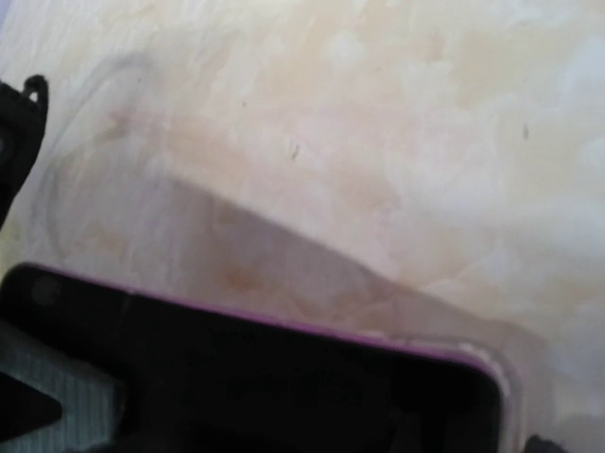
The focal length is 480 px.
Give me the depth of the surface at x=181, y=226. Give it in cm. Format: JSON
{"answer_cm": 18.9}
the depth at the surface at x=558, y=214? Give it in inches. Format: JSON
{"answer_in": 4.0}
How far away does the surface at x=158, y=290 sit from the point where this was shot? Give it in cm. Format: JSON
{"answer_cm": 19.2}
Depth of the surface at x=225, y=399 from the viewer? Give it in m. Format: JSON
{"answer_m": 0.110}
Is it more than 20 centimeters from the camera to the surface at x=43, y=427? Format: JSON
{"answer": false}
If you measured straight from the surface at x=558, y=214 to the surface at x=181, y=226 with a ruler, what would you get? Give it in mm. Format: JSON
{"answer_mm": 137}
